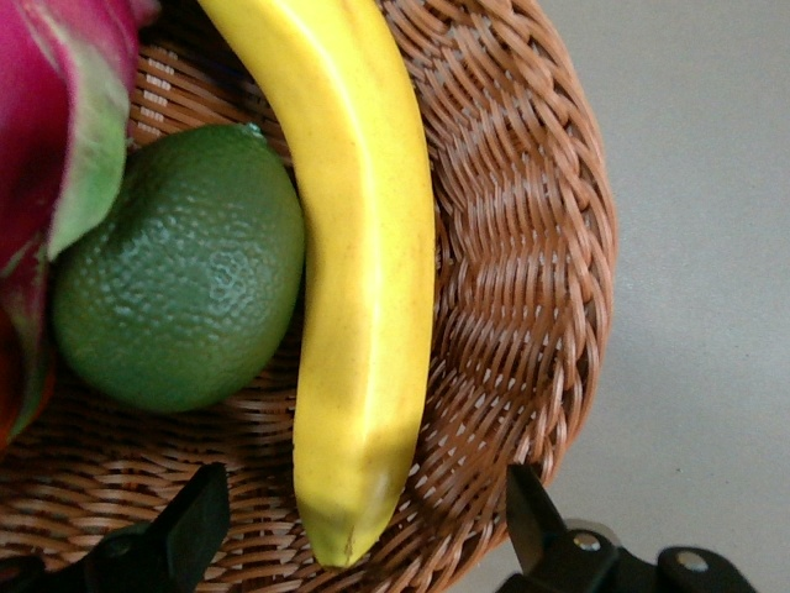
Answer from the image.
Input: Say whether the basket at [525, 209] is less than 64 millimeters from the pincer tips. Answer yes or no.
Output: no
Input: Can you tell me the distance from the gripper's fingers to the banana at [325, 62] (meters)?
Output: roughly 0.128 meters
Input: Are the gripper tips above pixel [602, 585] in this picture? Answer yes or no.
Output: yes
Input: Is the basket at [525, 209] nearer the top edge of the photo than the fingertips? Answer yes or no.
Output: yes
